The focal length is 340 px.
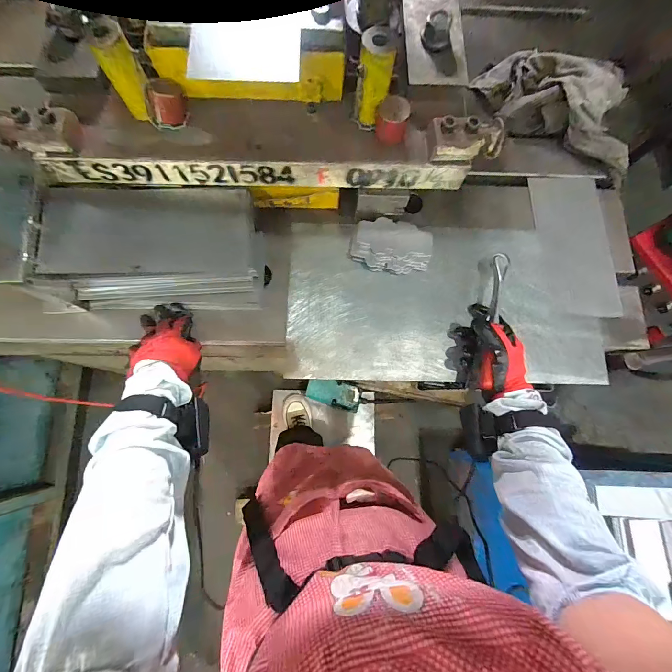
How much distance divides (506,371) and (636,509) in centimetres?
114.1

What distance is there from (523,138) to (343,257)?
41.3cm

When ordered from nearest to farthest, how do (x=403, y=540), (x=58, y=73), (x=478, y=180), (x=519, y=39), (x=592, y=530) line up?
(x=592, y=530) < (x=403, y=540) < (x=58, y=73) < (x=478, y=180) < (x=519, y=39)

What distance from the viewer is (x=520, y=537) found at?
357mm

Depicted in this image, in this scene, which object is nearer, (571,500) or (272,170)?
(571,500)

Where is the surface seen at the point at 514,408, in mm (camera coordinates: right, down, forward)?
(222, 90, 423)

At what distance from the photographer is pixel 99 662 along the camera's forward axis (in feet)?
0.626

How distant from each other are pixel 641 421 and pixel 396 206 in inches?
67.21

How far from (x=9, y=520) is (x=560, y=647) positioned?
1451 millimetres

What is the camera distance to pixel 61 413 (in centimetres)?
123.9

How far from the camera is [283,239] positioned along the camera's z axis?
0.568 m

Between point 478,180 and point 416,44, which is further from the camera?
point 478,180

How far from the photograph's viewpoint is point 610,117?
5.957 ft

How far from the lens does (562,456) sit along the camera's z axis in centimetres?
38.6

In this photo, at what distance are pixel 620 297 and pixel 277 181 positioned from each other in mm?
583

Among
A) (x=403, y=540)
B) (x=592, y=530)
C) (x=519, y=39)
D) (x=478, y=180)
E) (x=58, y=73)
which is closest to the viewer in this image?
(x=592, y=530)

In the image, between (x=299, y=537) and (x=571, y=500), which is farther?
(x=299, y=537)

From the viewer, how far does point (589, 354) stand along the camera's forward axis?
21.18 inches

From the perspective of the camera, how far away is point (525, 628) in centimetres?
19.1

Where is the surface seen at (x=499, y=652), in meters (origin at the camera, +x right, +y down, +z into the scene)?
(0.086, 0.167, 0.180)

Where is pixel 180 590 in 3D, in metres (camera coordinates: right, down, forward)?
(-0.118, 0.193, 0.259)

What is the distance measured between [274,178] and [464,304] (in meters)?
0.347

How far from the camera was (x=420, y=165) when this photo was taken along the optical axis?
1.493 ft
